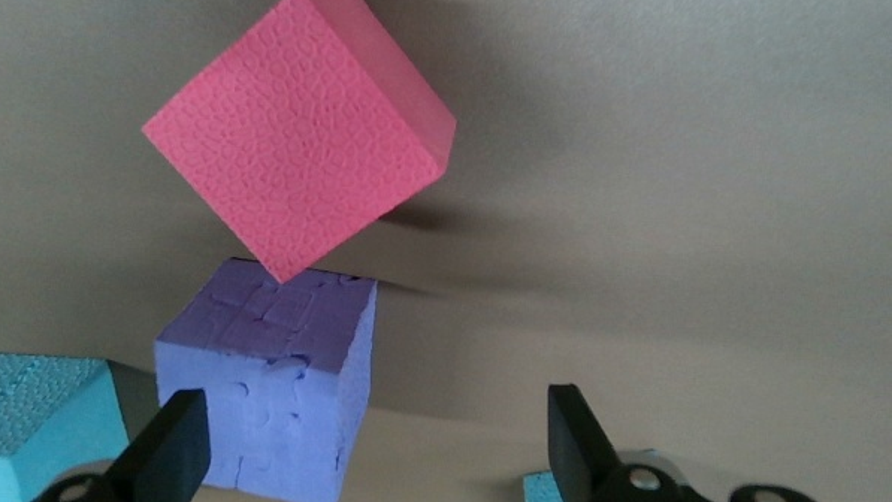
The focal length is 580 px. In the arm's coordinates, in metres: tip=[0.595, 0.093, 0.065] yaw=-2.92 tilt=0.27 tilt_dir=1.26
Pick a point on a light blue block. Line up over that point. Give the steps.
Light blue block: pixel (23, 419)
Where the gripper would land: (412, 273)
Error right in the picture ≈ -0.154 m
Error up in the picture ≈ -0.054 m
Picture right, in the arm's axes = (cos(yaw), sin(yaw)) = (cos(-2.92), sin(-2.92)) = (-0.976, -0.220)
Picture up, in the arm's axes = (-sin(yaw), cos(yaw)) = (0.220, -0.976)
Move = error right × picture right + error up × picture up = -0.154 × (-0.976, -0.220) + (-0.054) × (0.220, -0.976) = (0.138, 0.087) m
New position = tip + move = (0.595, 0.093) + (0.138, 0.087) = (0.733, 0.180) m
Distance to move = √(0.138² + 0.087²) = 0.163 m
Already lined up (within 0.02 m)? 0.163 ≥ 0.02, so no
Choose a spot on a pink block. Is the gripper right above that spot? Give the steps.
Pink block: pixel (313, 127)
Where the gripper would land: (412, 273)
Error right in the picture ≈ -0.017 m
Error up in the picture ≈ 0.075 m
Picture right, in the arm's axes = (cos(yaw), sin(yaw)) = (cos(-2.92), sin(-2.92)) = (-0.976, -0.220)
Picture up, in the arm's axes = (-sin(yaw), cos(yaw)) = (0.220, -0.976)
Move = error right × picture right + error up × picture up = -0.017 × (-0.976, -0.220) + 0.075 × (0.220, -0.976) = (0.033, -0.069) m
New position = tip + move = (0.595, 0.093) + (0.033, -0.069) = (0.628, 0.024) m
Distance to move = √(0.033² + (-0.069)²) = 0.076 m
Lined up (within 0.02 m)? 0.076 ≥ 0.02, so no
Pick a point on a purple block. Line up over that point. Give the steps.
Purple block: pixel (275, 353)
Where the gripper would land: (412, 273)
Error right in the picture ≈ -0.038 m
Error up in the picture ≈ -0.003 m
Picture right, in the arm's axes = (cos(yaw), sin(yaw)) = (cos(-2.92), sin(-2.92)) = (-0.976, -0.220)
Picture up, in the arm's axes = (-sin(yaw), cos(yaw)) = (0.220, -0.976)
Move = error right × picture right + error up × picture up = -0.038 × (-0.976, -0.220) + (-0.003) × (0.220, -0.976) = (0.036, 0.011) m
New position = tip + move = (0.595, 0.093) + (0.036, 0.011) = (0.631, 0.104) m
Distance to move = √(0.036² + 0.011²) = 0.038 m
Already lined up (within 0.02 m)? 0.038 ≥ 0.02, so no
